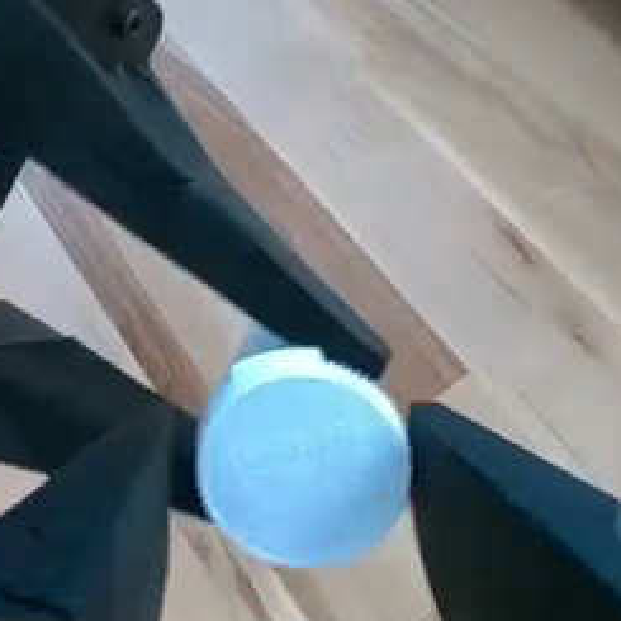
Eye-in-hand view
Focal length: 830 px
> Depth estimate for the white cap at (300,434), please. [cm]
10.3 centimetres
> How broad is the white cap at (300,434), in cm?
2.8 centimetres
